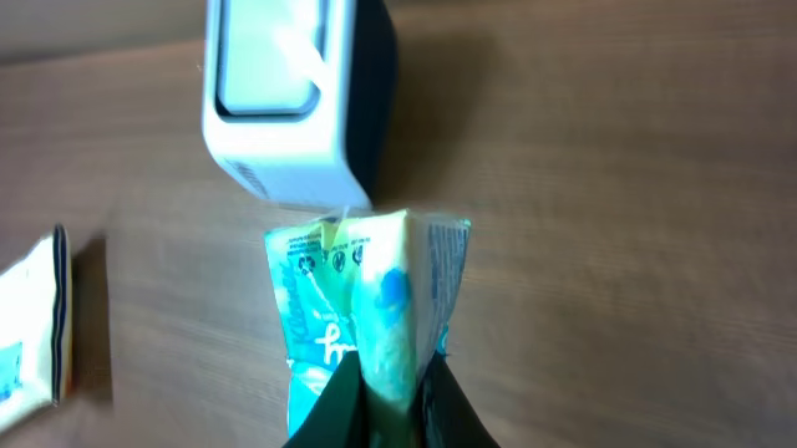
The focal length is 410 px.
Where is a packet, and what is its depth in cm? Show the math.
Pixel: (37, 280)
Opposite edges: (36, 244), (36, 410)
Apparent span = 410 - 244 = 166 px
Real span: about 12.1 cm
Distance = focal length * real span / apparent span = 410 * 12.1 / 166 = 29.9 cm
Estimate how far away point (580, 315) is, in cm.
17.6
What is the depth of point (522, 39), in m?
0.228
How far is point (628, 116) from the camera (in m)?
0.193
